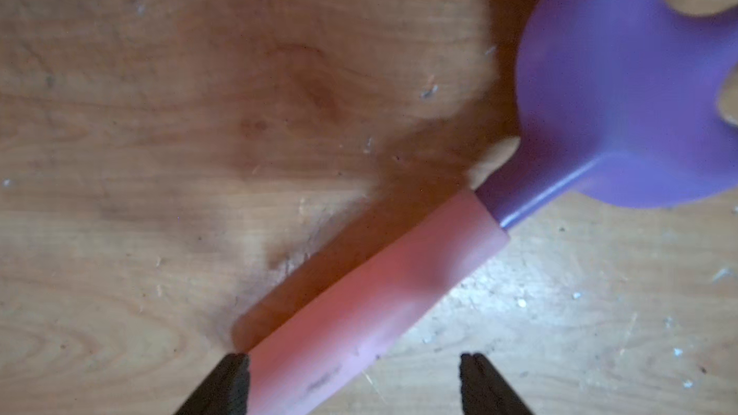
1. Up or down from the gripper's aim in the wrist cam: how far to the pink handle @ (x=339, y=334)? Report lengths in cm.
Just 0.5cm up.
2. Can you tell how far the pink handle is from the camera? Report lengths in cm.
9.8cm.
3. Give the horizontal offset in the image from the fingertips to the pink handle. Report lengths in cm.
0.3cm left.
